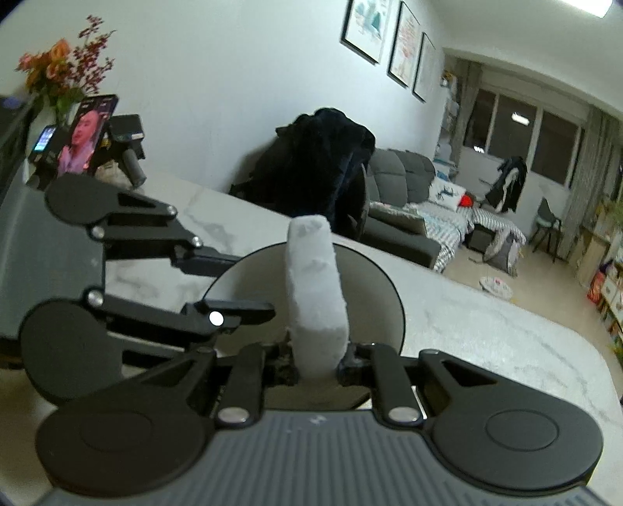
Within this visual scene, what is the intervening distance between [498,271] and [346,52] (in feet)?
7.579

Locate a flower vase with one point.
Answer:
(62,73)

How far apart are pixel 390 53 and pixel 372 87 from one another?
0.375 metres

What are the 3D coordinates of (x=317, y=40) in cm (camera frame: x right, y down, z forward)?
(-1.9, -113.9, 118.1)

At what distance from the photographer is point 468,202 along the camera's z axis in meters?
2.917

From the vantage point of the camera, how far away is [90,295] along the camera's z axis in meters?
0.099

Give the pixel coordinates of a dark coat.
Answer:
[319,164]

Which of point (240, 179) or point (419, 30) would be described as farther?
point (419, 30)

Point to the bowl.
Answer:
[374, 296]

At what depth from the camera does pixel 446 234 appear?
1888 mm

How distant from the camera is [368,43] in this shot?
148.9 centimetres

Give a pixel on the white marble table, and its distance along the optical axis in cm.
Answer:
[486, 322], 30.6 cm

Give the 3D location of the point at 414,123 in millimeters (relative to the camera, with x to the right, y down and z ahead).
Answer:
(999, -1474, 2744)

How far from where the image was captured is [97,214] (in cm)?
12.3

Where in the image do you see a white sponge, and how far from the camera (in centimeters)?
[315,291], 9.0 centimeters

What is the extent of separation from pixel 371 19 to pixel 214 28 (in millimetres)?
1193

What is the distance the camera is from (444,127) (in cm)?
361.6

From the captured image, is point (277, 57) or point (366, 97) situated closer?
point (277, 57)

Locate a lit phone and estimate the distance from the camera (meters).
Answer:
(88, 134), 0.272 meters

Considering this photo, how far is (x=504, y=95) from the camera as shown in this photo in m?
3.319

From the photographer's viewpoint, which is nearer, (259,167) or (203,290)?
(203,290)

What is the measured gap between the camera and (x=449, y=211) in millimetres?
2589

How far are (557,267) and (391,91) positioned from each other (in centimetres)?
319.3
